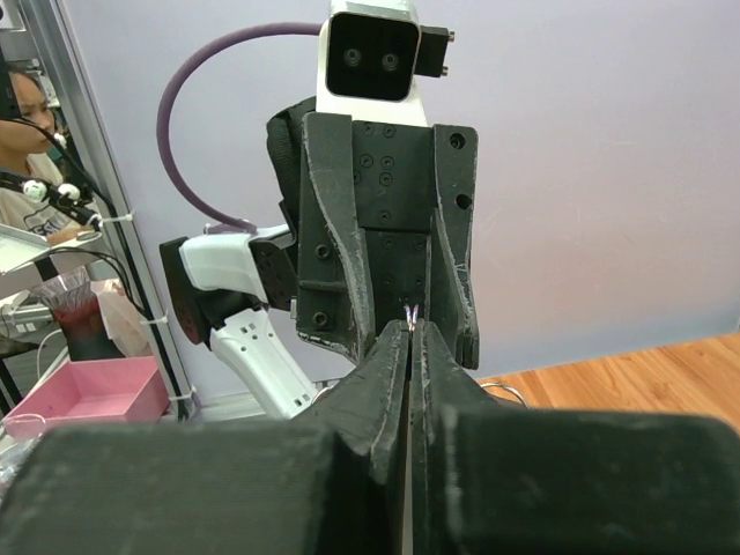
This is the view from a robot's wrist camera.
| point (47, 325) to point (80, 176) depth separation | 21.1 inches |
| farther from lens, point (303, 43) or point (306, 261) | Point (303, 43) |
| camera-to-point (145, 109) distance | 24.9 inches |
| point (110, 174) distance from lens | 25.6 inches |
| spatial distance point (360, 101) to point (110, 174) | 20.4 inches |
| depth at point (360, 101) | 9.6 inches |
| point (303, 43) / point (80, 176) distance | 12.6 inches |
